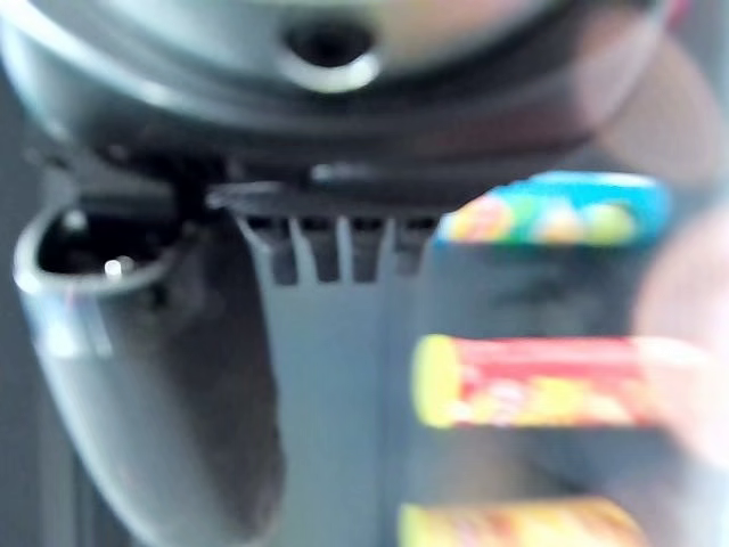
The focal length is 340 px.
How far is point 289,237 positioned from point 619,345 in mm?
249

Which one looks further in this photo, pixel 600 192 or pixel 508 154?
pixel 600 192

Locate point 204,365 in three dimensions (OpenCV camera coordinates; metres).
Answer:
(-0.029, 0.015, 0.064)

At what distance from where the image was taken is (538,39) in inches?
1.77

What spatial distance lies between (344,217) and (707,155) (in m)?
0.34

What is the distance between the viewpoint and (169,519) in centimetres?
7.0

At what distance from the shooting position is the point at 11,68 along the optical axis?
4.4 centimetres

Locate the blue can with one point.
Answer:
(558, 210)

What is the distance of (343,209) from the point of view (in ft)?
0.23

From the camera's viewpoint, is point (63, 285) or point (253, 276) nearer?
point (63, 285)

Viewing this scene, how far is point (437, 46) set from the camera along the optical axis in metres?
0.04

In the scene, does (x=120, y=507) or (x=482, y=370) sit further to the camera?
(x=482, y=370)

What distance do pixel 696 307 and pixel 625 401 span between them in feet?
0.30

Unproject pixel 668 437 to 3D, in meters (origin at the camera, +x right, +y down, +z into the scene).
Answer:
(0.228, 0.114, 0.255)

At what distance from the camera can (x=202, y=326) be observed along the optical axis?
61mm

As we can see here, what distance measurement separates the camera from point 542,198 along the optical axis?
271mm

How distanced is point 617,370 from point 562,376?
0.04 m

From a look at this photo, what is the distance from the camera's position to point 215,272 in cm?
6.3
